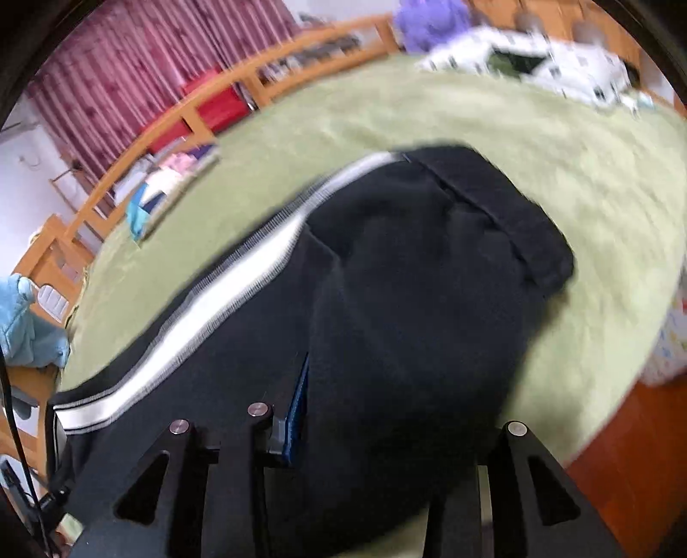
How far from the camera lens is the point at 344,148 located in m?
0.357

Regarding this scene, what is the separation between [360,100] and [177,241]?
51.5 centimetres

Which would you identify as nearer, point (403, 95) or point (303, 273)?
point (303, 273)

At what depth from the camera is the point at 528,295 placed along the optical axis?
0.102 metres

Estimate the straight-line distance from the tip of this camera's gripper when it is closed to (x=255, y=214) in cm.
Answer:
28.3

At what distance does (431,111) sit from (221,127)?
65.87 inches

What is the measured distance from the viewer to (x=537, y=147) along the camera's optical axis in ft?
0.704

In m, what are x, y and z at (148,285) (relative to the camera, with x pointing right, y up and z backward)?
(-0.353, 0.013, -0.370)

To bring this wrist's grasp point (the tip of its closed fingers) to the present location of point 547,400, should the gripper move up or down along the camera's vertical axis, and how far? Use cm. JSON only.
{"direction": "down", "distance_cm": 2.4}

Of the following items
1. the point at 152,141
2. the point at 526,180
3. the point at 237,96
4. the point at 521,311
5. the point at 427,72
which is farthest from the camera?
the point at 237,96

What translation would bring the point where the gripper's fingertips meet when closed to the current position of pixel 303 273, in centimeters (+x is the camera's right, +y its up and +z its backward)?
(-2.7, 4.8, -2.0)

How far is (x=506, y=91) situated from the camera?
1.125ft

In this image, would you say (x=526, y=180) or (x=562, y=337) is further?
(x=526, y=180)

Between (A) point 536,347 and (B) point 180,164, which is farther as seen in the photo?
(B) point 180,164

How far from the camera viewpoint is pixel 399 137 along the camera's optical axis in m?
0.316

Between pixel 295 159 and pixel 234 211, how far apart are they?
5.42 inches

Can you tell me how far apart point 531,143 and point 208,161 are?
757mm

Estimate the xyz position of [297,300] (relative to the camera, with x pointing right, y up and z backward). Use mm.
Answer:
(-29, -4, -146)

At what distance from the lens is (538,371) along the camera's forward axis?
119mm

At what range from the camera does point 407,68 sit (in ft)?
2.194

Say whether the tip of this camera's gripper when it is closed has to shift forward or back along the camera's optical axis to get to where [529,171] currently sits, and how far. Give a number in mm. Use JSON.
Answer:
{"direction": "forward", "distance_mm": 70}

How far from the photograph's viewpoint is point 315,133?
45.4cm

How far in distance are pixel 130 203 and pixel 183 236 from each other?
41.5 cm

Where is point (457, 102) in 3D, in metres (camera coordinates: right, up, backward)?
(0.192, 0.335, -0.350)

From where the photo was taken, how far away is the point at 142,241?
21.47 inches

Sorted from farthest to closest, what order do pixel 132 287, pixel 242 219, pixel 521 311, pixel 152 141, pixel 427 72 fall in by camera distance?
pixel 152 141 → pixel 427 72 → pixel 132 287 → pixel 242 219 → pixel 521 311

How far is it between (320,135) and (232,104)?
6.120 ft
